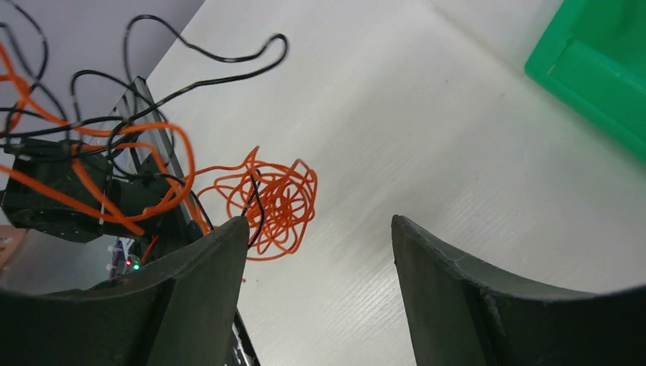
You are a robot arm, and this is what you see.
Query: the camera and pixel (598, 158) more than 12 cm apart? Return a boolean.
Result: true
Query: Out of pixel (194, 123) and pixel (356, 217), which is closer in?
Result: pixel (356, 217)
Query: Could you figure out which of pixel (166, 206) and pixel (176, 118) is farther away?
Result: pixel (176, 118)
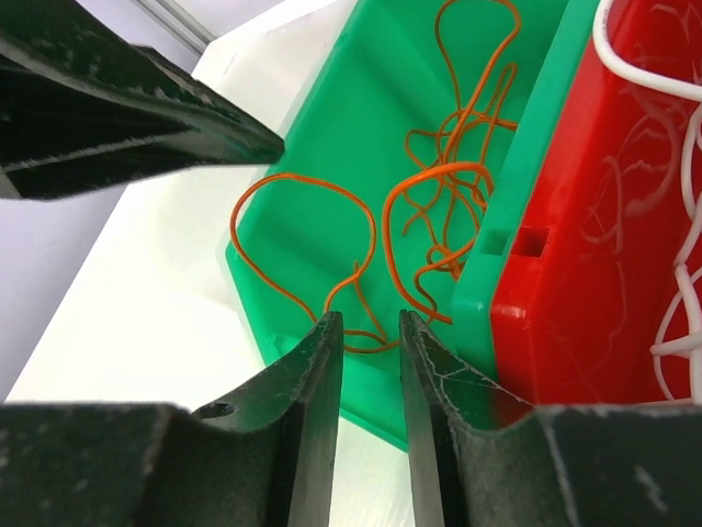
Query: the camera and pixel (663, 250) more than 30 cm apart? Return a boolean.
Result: false
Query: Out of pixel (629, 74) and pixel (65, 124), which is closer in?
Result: pixel (629, 74)
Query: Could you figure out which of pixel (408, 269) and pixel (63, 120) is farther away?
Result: pixel (408, 269)
